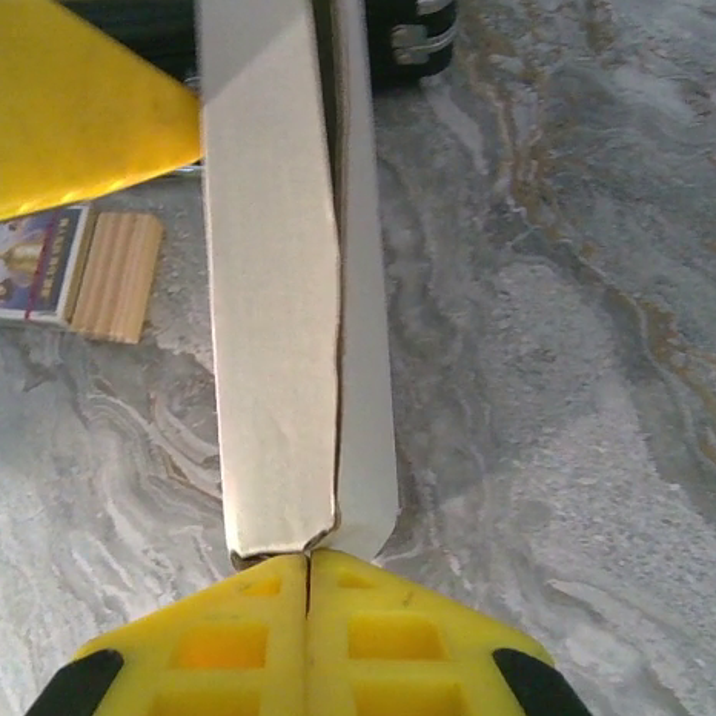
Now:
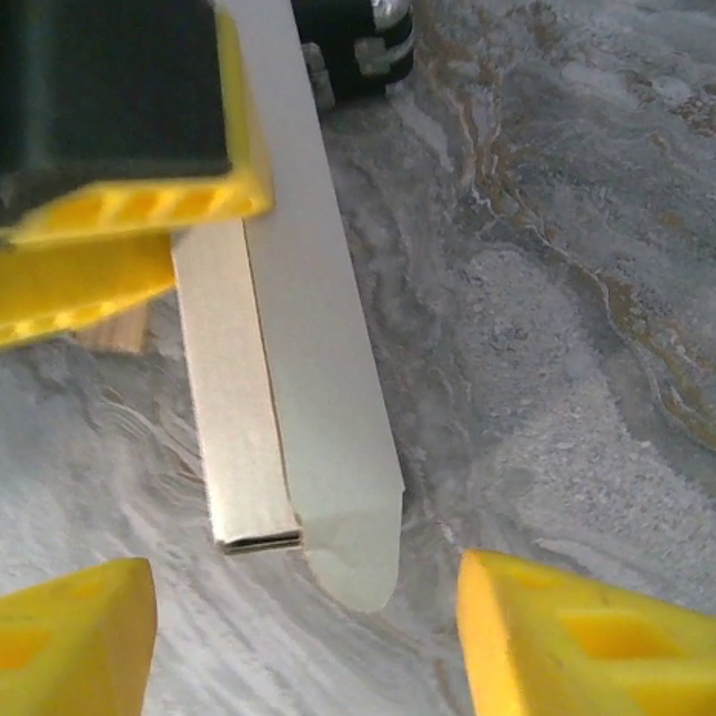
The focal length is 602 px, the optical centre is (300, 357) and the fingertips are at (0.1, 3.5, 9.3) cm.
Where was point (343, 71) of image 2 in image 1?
[380, 57]
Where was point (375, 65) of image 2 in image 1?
[413, 54]
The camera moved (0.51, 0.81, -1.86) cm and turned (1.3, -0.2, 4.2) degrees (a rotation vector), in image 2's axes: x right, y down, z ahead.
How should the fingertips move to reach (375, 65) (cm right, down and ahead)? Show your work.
Same point in image 1: (413, 54)
Lens distortion: small
Corrected for the turn = (413, 54) rotated by (-1.3, 0.2, -4.2) degrees = (392, 63)
Parallax in x = 392 - 375 = 17 px
Pixels from centre = 392 - 300 = 92 px
Depth = (focal length · move right - pixels from centre · move ahead) / parallax = (602 · 0.51 - 92 · (-1.86)) / 17 = (307.02 - (-171.12)) / 17 = 478.14 / 17 = 28.1 cm
Right of the camera = (x - centre x) · depth / focal length = (375 - 300) · 28.1 / 602 = 3.5 cm
Down from the camera = (y - centre y) · depth / focal length = (65 - 357) · 28.1 / 602 = -13.6 cm
Offset = (right, down, depth) - fingertips = (3.5, -13.6, 28.1) - (0.1, 3.5, 9.3) = (3.4, -17.1, 18.8) cm
Would the fingertips close on that exact spot? no
